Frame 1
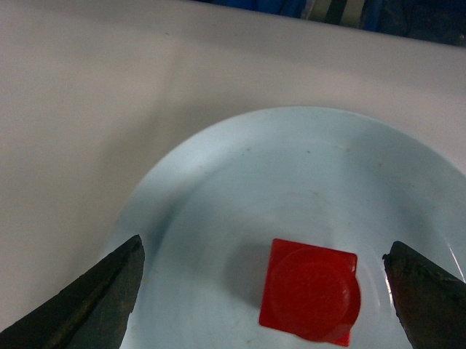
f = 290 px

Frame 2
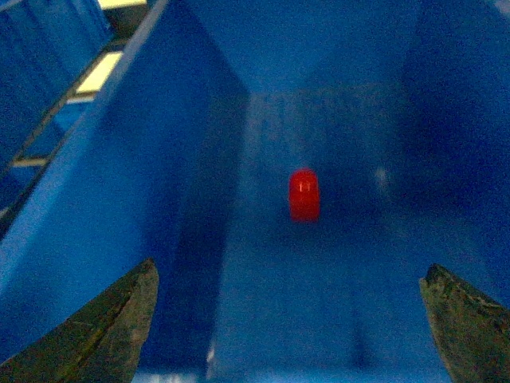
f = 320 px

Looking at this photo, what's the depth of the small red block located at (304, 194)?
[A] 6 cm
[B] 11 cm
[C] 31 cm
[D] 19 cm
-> [C] 31 cm
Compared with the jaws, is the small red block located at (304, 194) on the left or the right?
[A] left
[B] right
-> [B] right
